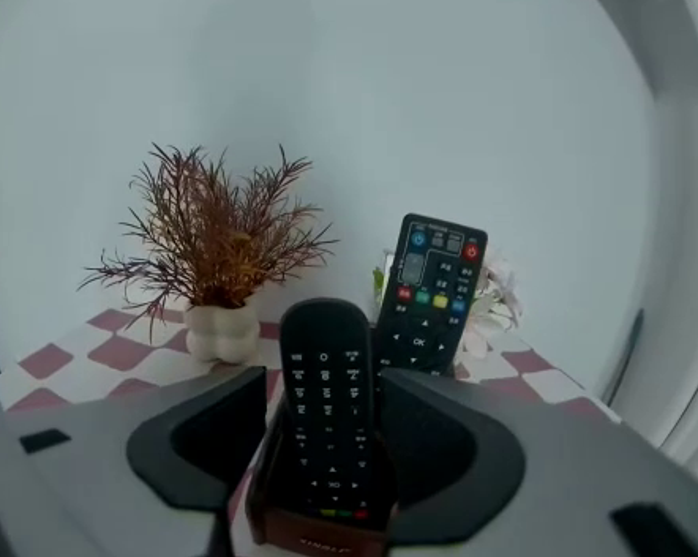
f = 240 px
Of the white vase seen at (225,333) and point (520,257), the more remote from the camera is point (520,257).
